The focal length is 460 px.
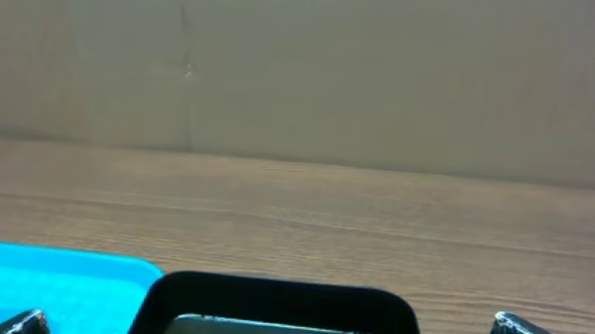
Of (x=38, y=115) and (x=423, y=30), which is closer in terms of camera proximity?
(x=423, y=30)

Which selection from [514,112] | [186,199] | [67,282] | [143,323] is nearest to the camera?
[143,323]

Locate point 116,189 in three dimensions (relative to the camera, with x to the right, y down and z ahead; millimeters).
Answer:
(-217, 27, 530)

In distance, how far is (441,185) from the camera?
0.598m

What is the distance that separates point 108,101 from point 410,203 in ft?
1.405

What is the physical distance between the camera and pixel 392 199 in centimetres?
55.6

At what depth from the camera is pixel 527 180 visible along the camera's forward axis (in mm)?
633

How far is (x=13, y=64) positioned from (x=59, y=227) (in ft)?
0.990

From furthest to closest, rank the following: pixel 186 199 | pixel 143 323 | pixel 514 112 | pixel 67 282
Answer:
pixel 514 112 > pixel 186 199 > pixel 67 282 > pixel 143 323

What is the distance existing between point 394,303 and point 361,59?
0.341 metres

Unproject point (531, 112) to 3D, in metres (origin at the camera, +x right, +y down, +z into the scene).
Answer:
(0.293, -0.069, 0.592)

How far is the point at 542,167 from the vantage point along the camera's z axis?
24.58 inches

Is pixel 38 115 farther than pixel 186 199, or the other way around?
pixel 38 115

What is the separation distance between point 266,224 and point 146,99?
10.63 inches

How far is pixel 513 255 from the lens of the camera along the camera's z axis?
0.465 m

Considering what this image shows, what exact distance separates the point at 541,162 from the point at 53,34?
670 millimetres

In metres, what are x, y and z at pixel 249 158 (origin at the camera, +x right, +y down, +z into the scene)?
(-0.069, -0.012, 0.642)

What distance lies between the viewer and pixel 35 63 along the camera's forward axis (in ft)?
1.977

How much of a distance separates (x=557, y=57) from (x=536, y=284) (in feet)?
0.950

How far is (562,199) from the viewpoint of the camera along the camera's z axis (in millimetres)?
584

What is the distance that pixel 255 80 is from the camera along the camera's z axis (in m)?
0.595

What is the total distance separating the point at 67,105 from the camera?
62.9 cm

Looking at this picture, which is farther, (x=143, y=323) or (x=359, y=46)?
(x=359, y=46)
